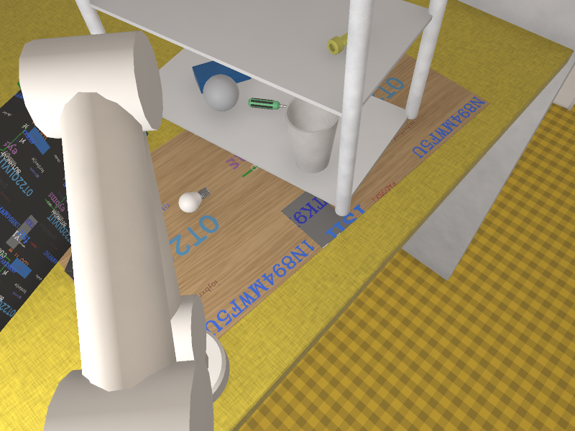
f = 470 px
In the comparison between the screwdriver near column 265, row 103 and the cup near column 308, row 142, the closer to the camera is the cup.
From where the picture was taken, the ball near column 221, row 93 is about 71.3 centimetres away.
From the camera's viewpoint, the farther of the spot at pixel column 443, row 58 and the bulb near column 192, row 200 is the spot at pixel column 443, row 58.
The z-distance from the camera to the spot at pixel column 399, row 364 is 145.5 centimetres.
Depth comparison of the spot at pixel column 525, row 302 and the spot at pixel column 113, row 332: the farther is the spot at pixel column 525, row 302.
